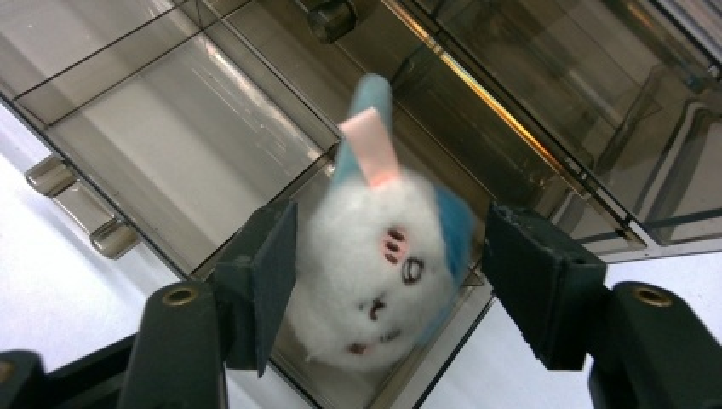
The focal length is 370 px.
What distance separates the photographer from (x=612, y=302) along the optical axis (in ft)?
0.204

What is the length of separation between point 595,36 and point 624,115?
1.7cm

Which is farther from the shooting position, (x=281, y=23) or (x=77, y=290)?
(x=281, y=23)

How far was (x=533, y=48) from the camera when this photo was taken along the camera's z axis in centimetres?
7.7

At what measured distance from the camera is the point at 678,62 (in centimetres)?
6.2

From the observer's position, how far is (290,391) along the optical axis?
123 millimetres

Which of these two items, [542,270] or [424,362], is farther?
[424,362]

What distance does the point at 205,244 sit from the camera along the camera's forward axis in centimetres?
12.7

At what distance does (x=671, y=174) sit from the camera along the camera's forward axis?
76mm

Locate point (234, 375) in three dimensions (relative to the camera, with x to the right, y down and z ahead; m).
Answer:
(-0.041, 0.056, 0.120)

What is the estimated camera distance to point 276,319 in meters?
0.073

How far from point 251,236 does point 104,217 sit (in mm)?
61

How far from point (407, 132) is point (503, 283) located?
91 mm

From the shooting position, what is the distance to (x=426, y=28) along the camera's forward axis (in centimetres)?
9.1

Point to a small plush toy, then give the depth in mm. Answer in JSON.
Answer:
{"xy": [383, 266], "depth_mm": 68}

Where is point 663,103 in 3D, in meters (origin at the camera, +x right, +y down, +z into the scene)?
(0.056, -0.019, 0.068)

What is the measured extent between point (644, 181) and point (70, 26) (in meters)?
0.185

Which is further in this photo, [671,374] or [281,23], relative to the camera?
[281,23]
